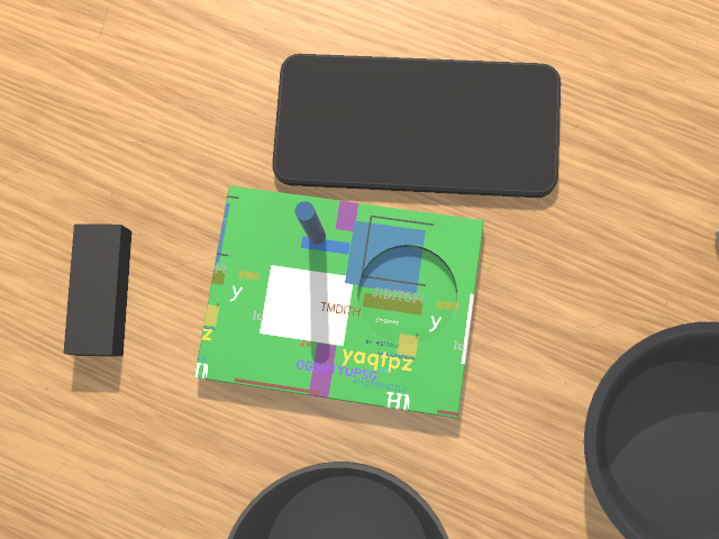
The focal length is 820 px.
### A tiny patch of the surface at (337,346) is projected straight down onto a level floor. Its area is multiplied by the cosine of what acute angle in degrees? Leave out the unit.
0

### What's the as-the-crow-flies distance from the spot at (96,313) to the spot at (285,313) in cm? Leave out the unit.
9.7

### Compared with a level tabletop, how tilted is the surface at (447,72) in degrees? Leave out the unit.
0

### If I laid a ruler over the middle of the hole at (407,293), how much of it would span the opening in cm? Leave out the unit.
5.1

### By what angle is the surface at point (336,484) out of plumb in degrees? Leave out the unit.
90

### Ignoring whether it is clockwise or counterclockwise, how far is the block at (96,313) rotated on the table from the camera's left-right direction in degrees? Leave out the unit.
89

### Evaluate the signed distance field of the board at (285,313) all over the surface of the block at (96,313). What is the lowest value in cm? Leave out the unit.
4.2

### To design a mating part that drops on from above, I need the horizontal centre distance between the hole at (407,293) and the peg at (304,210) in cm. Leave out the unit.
5.6

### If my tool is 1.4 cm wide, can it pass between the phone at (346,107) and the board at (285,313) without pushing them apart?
No

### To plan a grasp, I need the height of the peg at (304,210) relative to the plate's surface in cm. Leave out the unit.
5.7

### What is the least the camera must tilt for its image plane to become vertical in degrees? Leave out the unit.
80

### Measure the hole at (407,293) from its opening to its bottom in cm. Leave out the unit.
0.5

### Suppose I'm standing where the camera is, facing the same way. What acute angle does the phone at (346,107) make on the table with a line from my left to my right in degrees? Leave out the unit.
4

